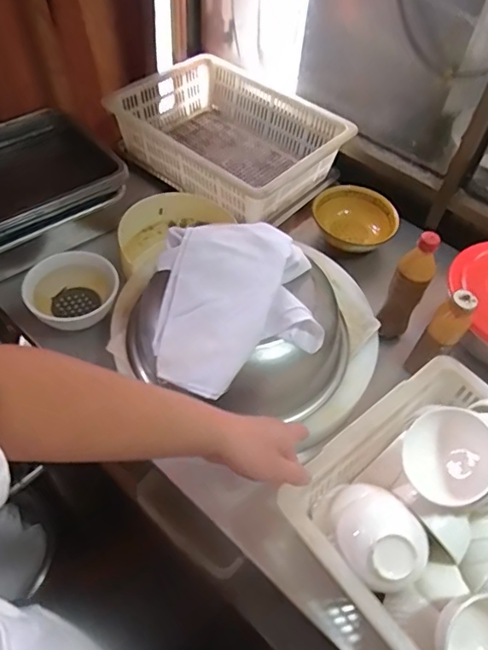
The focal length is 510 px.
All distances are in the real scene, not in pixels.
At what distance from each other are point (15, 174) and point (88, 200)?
184 millimetres

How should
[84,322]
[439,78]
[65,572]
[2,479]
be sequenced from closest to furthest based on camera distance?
[2,479] < [84,322] < [439,78] < [65,572]

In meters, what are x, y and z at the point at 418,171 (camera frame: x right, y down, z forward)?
(0.391, -0.345, 1.144)

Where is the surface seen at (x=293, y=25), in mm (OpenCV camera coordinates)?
(140, -855, 1455)

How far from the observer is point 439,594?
61.8cm

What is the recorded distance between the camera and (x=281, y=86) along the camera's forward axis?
1.61 metres

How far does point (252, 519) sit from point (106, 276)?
0.62 metres

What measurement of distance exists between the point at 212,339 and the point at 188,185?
0.57 metres

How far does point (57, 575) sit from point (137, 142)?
1137 mm

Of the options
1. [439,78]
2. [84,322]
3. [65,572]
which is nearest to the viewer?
[84,322]

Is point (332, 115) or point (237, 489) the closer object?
point (237, 489)

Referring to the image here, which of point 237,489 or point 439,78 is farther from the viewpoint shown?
point 439,78

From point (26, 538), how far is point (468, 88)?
1640mm

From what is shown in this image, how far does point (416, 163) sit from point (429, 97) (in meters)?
0.15

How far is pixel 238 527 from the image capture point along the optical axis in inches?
45.22

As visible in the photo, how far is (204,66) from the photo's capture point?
4.397ft

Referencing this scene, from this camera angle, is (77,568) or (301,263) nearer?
(301,263)

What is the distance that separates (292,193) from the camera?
1170 millimetres

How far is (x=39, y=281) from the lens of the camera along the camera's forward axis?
3.139 ft

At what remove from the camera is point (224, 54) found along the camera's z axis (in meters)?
1.49

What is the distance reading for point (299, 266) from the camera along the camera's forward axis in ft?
2.62

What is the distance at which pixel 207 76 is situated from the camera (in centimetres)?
135.5

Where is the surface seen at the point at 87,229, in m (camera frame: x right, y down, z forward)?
(-0.326, -0.200, 1.063)
